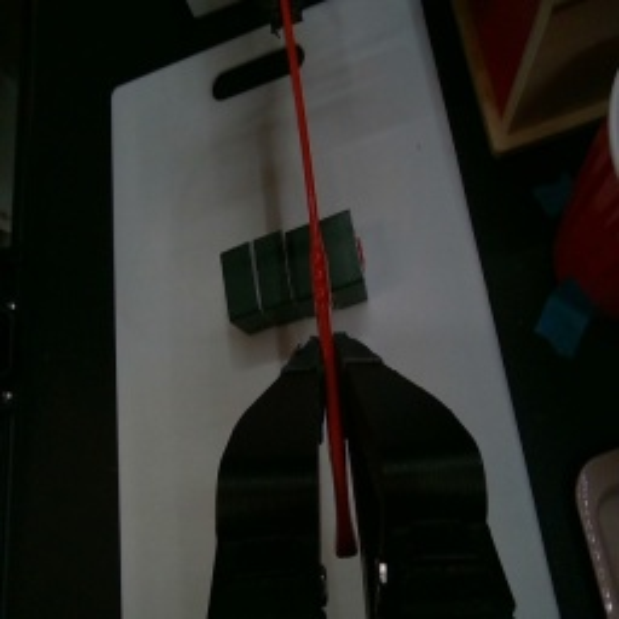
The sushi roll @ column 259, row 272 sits 24.7 centimeters from the camera.
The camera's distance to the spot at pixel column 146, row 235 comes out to 31.0 centimeters.
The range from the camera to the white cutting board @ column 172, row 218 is 30.8 centimeters.
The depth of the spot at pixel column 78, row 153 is 34.7 centimeters.
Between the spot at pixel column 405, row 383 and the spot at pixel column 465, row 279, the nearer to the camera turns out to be the spot at pixel column 405, row 383.
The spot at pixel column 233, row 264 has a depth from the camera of 25.1 centimeters.
